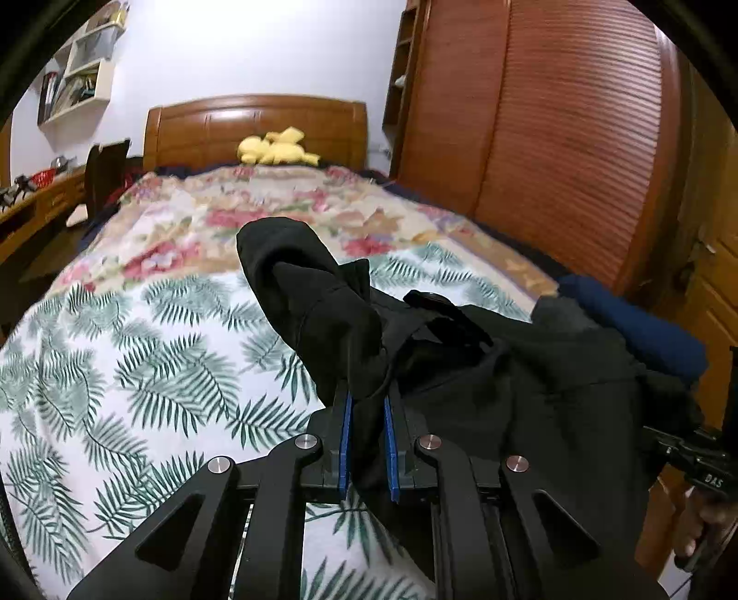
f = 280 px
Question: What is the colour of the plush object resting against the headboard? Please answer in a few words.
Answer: Bright yellow

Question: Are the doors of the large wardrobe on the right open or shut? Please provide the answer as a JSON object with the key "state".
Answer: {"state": "shut"}

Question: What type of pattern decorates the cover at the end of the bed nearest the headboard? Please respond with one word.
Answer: Floral

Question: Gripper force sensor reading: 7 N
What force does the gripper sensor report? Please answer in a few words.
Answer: 7 N

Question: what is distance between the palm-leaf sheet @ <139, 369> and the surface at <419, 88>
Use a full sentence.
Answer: The 3D distance between the palm-leaf sheet @ <139, 369> and the surface at <419, 88> comes to 153.1 cm.

